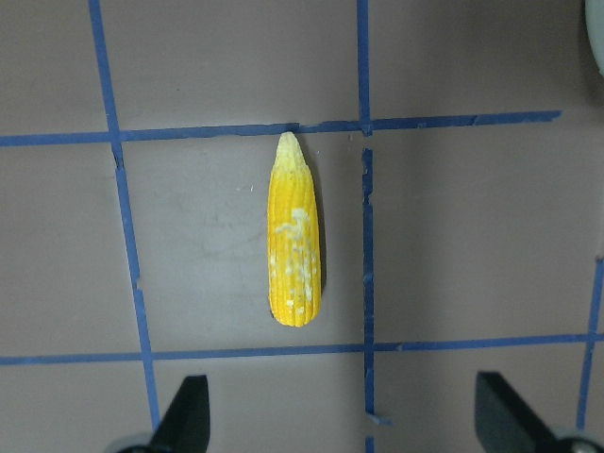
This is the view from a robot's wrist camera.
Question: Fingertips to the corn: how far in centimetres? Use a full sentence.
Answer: Measured at the fingertips, my distance to the corn is 24.2 cm.

